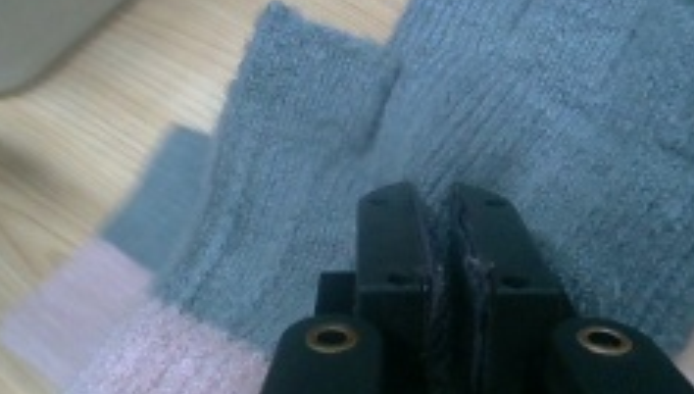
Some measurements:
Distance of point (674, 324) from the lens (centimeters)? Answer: Point (674, 324) sits about 9.7 centimeters away.
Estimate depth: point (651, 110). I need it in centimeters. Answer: It's roughly 10.4 centimeters from the lens.
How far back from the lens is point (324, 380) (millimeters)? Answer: 64 millimeters or so.
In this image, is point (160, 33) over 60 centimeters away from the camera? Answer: nope
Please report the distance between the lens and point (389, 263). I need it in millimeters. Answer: The camera is 80 millimeters from point (389, 263).
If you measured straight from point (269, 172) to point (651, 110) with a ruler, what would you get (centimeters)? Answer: My estimate is 8.1 centimeters.
